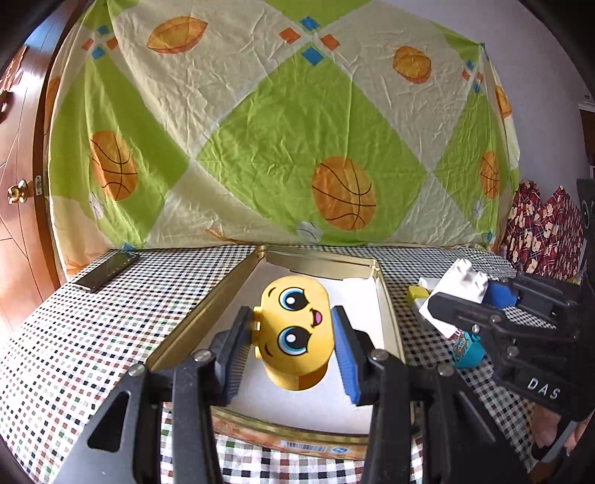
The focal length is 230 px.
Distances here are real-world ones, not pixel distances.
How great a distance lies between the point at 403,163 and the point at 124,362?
0.62 m

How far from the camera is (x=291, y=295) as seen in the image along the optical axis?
0.13 meters

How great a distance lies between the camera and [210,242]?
486 mm

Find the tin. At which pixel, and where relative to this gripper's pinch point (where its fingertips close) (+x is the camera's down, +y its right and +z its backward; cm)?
(208,309), offset (2.5, -9.0, -10.4)

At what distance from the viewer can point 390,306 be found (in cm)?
22.7

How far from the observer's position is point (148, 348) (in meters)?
0.20

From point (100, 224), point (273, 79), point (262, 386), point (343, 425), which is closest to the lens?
point (343, 425)

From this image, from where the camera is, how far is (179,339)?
181mm

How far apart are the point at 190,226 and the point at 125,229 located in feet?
0.52

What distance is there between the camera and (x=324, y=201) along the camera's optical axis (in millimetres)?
463

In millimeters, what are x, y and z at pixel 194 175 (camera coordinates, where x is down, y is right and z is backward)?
(-164, -199, -421)

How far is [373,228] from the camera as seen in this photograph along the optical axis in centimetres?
50.8

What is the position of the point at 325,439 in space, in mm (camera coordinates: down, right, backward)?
(107, 20, -99)

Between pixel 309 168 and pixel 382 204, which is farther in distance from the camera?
pixel 382 204

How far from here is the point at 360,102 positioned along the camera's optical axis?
392mm

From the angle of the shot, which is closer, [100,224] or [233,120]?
[233,120]

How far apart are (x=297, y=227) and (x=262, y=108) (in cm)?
26.6

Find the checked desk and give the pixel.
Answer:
(74, 335)
